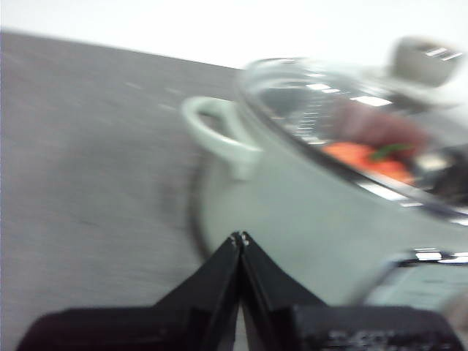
From the end effector fingertips to the lid knob at (428, 62) it is 18.0 cm.
